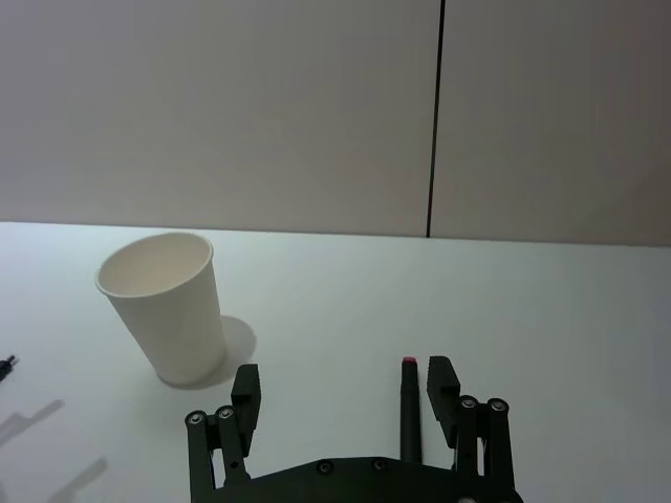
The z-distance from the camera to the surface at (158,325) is 0.31 m.
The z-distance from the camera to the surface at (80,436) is 0.33 m.
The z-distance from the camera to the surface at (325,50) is 0.42 m.
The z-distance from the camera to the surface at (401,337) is 0.39 m.
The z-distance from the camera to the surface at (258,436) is 0.32 m.
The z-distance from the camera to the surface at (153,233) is 0.59 m.
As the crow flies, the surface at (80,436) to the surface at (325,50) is 0.42 m.
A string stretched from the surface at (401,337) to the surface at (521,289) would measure 0.15 m.
